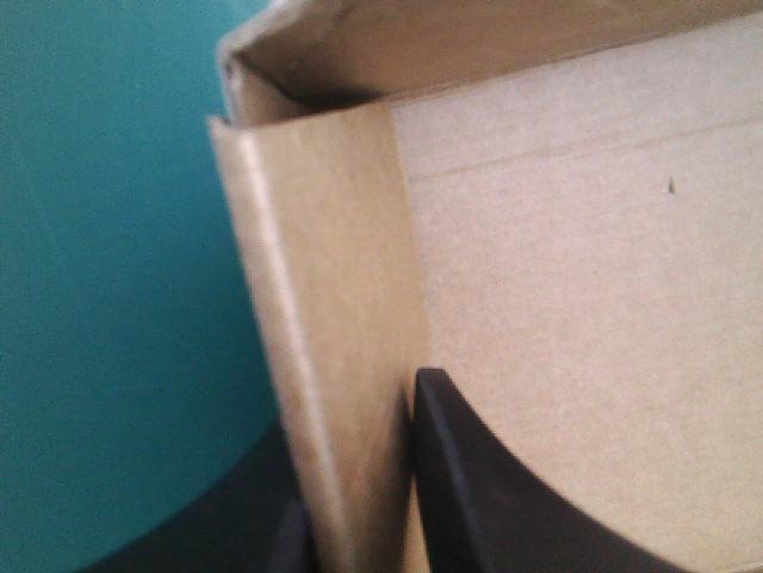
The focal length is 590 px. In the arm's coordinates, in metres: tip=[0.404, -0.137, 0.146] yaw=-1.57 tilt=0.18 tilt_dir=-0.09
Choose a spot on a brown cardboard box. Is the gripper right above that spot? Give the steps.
Brown cardboard box: at (541, 229)
Where the gripper would land: (385, 412)
Gap right in the picture ~ 0.043 m
Gap up in the picture ~ 0.031 m
Picture right, in the arm's axes = (cos(yaw), sin(yaw)) = (cos(-1.57), sin(-1.57)) = (0.001, -1.000)
Picture up, in the arm's axes = (-sin(yaw), cos(yaw)) = (1.000, 0.001)
Move = gap right * picture right + gap up * picture up = 0.043 * (0.001, -1.000) + 0.031 * (1.000, 0.001) = (0.031, -0.043) m
Goal = tip + move = (0.404, -0.137) + (0.031, -0.043) = (0.435, -0.180) m
Length of the move = sqrt(0.031**2 + (-0.043)**2) = 0.053 m
Lined up (within 0.02 m)? 0.053 >= 0.02, so no
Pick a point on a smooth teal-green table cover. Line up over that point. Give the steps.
Smooth teal-green table cover: at (136, 394)
Where the gripper would land: (385, 412)
Gap right in the picture ~ -0.077 m
Gap up in the picture ~ -0.022 m, ignoring height (the point only appears above the landing spot because of the viewpoint)
Picture right, in the arm's axes = (cos(yaw), sin(yaw)) = (cos(-1.57), sin(-1.57)) = (0.001, -1.000)
Picture up, in the arm's axes = (-sin(yaw), cos(yaw)) = (1.000, 0.001)
Move = gap right * picture right + gap up * picture up = -0.077 * (0.001, -1.000) + (-0.022) * (1.000, 0.001) = (-0.022, 0.077) m
Goal = tip + move = (0.404, -0.137) + (-0.022, 0.077) = (0.382, -0.060) m
Length of the move = sqrt((-0.022)**2 + 0.077**2) = 0.080 m
Lined up before the move (within 0.02 m)? 0.080 >= 0.02, so no
